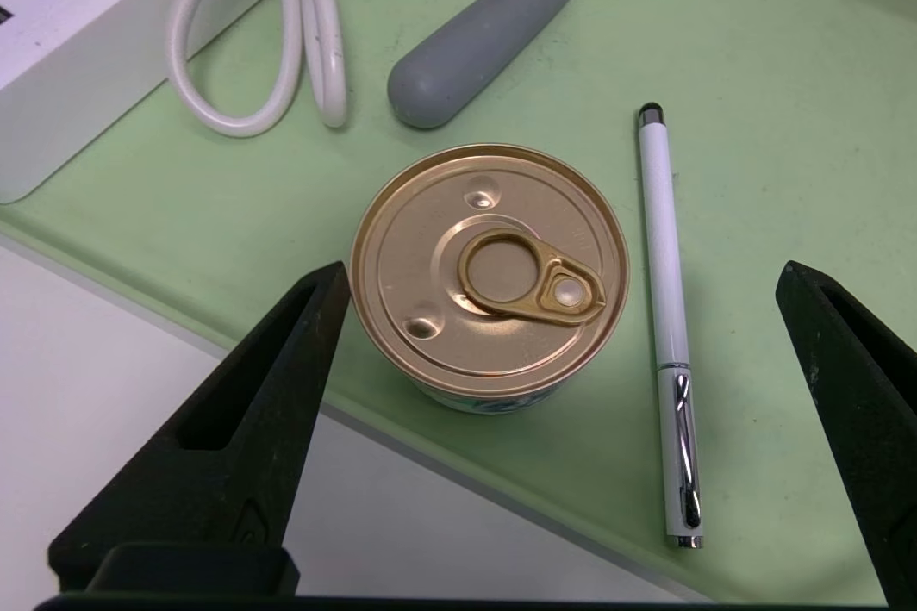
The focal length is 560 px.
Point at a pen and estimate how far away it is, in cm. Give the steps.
Position in the image: (664, 249)
Edges: (653, 102), (685, 547)
Size in pixels = √((685 − 653)² + (547 − 102)²) = 446 px
Real size ≈ 13.8 cm
Depth = focal length × real size / size in pixels = 560 × 13.8 / 446 = 17.3 cm
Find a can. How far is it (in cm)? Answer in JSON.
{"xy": [489, 266], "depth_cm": 13.6}
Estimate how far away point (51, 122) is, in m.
0.169
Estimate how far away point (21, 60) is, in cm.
15.7
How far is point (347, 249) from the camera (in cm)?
17.4
